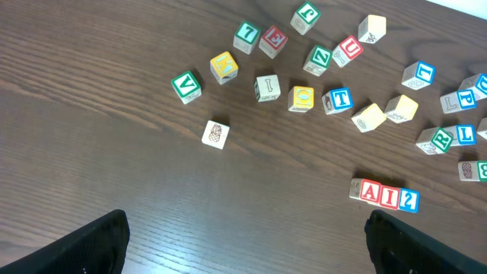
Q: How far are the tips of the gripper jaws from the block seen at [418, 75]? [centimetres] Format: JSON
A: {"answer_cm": 41.4}
